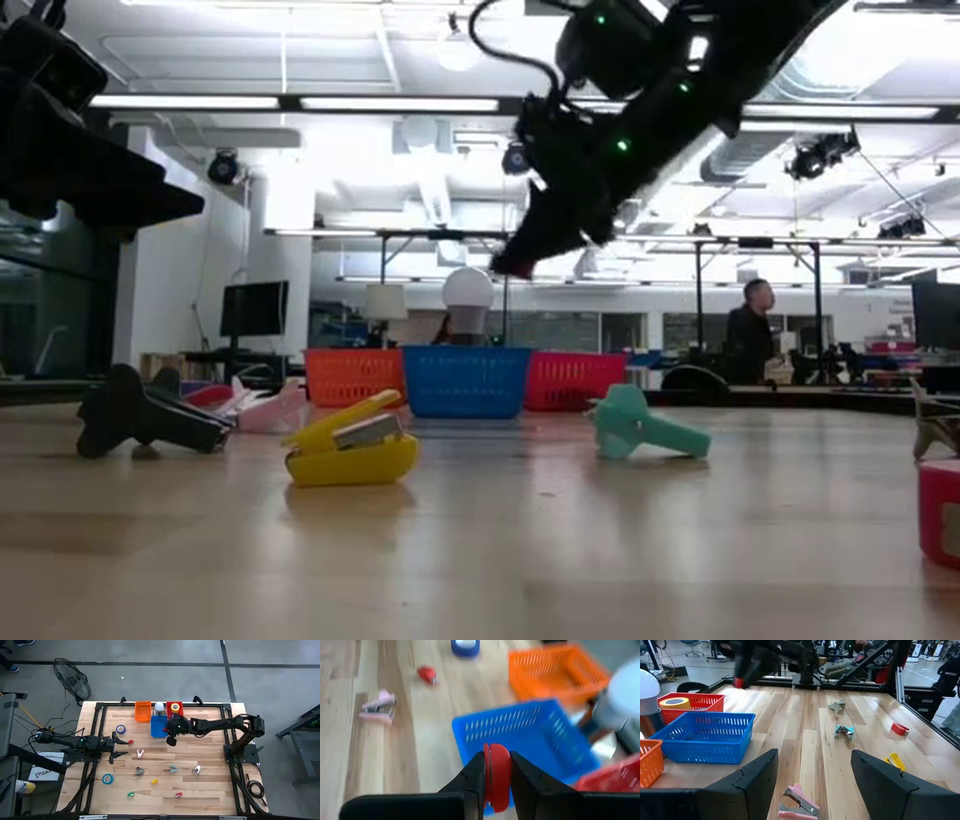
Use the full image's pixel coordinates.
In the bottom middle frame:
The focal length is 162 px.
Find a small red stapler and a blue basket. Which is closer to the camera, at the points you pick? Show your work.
Small red stapler: at (496, 774), depth ≈ 8.7 cm
Blue basket: at (539, 737), depth ≈ 25.8 cm
Compare the depths: 8.7 < 25.8
Answer: small red stapler
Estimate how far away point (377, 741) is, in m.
0.23
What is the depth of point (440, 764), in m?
0.23
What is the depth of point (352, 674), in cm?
29.1
